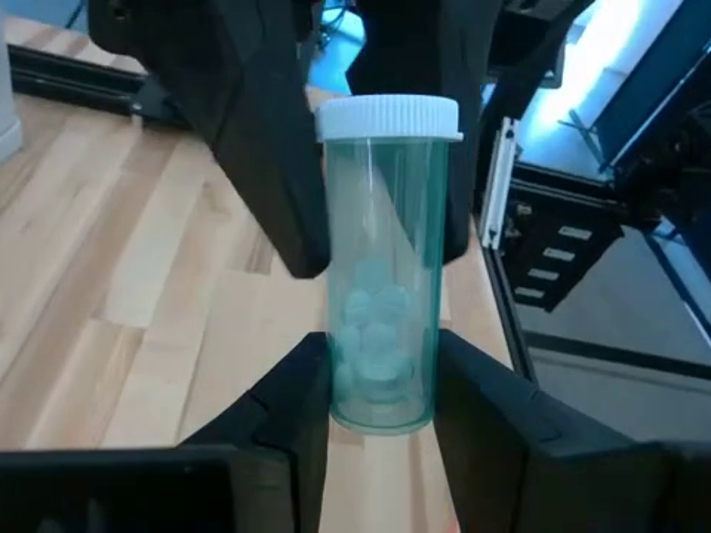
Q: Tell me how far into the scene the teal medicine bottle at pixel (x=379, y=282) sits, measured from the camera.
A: 8.9 centimetres
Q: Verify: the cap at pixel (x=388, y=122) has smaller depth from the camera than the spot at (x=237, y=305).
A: yes
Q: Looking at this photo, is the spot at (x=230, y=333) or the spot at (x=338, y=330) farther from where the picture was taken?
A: the spot at (x=230, y=333)
